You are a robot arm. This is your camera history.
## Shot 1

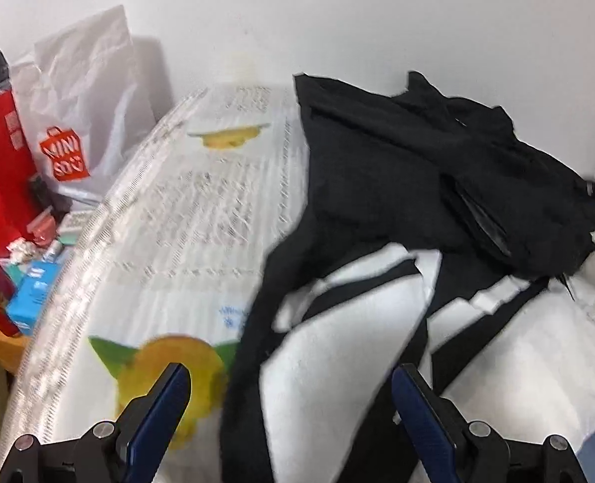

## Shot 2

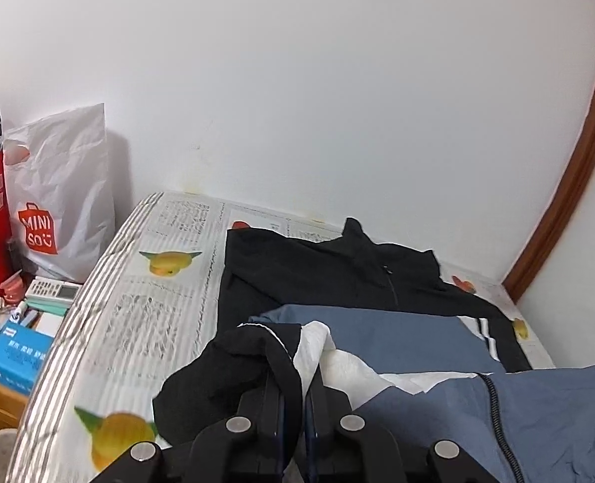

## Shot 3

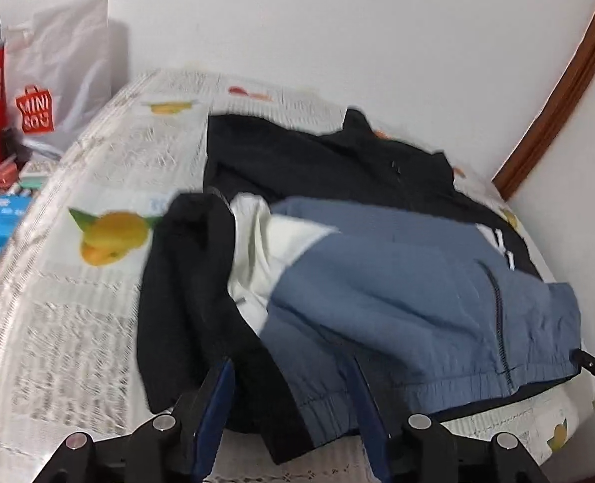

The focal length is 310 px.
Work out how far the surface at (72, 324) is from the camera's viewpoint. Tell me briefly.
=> Around 0.145 m.
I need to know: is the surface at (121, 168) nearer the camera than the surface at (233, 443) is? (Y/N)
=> N
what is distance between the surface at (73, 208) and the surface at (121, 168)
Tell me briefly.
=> I'd say 0.068 m.
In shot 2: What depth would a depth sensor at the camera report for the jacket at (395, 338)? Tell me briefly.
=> Approximately 0.371 m.
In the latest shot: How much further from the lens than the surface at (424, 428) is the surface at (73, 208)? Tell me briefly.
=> Roughly 0.139 m.
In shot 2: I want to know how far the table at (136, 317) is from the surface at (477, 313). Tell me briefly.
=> Approximately 0.569 m.
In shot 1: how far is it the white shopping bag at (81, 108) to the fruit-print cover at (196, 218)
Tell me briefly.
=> Approximately 0.316 m.
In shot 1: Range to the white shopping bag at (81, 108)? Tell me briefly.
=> It's roughly 0.324 m from the lens.
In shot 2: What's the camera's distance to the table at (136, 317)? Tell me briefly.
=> Estimated at 0.285 m.
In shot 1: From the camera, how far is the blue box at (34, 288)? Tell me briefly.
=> About 0.264 m from the camera.
